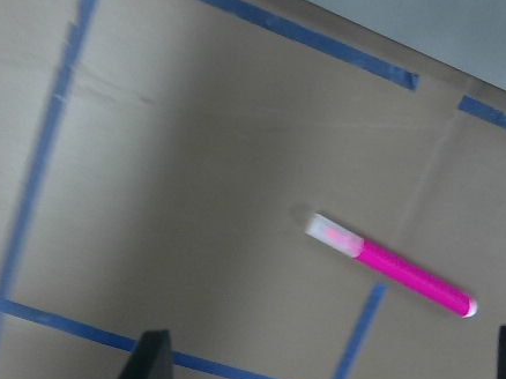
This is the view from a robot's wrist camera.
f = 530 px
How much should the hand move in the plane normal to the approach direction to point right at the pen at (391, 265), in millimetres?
It's 60 millimetres to the right and 50 millimetres down.
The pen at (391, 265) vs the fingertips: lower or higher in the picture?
In the picture, the pen at (391, 265) appears higher than the fingertips.
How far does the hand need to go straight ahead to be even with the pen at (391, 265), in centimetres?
21.7 centimetres ahead.
